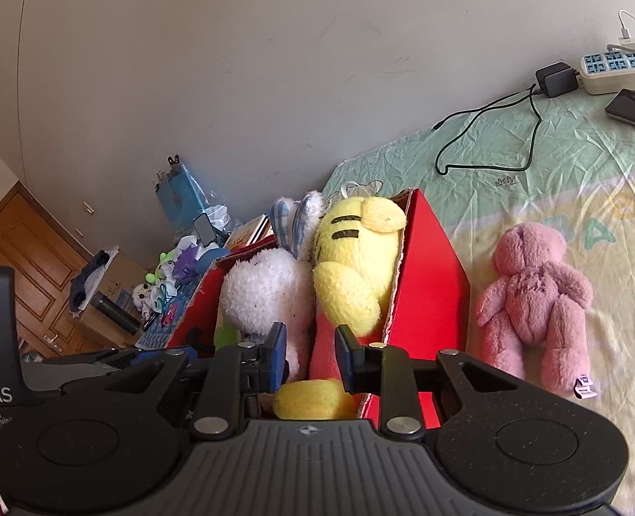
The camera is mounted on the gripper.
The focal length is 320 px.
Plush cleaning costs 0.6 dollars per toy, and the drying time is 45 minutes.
Which is the more distant of pixel x=395, y=143 and the spot at x=428, y=281? Format: JSON
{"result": "pixel x=395, y=143"}
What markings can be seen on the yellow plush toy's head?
It has dark stripes on its head.
whats closer to the camera pixel x=406, y=366 or the pink teddy bear at x=534, y=299
Format: JSON
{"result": "pixel x=406, y=366"}
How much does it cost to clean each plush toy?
It costs 0.6 dollars per toy.
Find the depth of pixel x=310, y=224. Give it in cm. Format: JSON
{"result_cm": 22.9}
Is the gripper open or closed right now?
The gripper is open, with a gap between its two fingers.
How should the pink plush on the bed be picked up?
Grip it gently around its soft body, and avoid pulling on the tag.
Are the camera and the white rabbit plush at x=260, y=294 more than 50 cm apart? Format: JSON
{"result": false}
